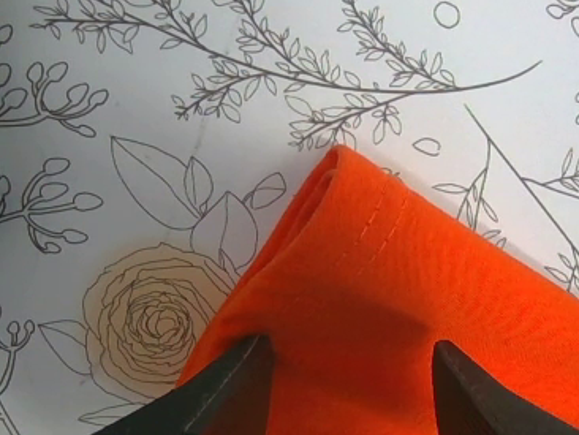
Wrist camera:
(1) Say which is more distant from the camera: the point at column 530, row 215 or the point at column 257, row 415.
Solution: the point at column 530, row 215
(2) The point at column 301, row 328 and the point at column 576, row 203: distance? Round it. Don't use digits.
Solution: eight centimetres
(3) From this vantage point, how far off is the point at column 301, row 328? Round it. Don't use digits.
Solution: fifteen centimetres
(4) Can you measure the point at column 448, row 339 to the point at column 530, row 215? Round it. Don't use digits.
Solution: four centimetres
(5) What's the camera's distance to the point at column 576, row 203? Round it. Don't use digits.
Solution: sixteen centimetres
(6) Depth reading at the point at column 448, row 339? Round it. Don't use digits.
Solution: fifteen centimetres
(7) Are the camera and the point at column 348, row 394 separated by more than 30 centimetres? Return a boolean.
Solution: false
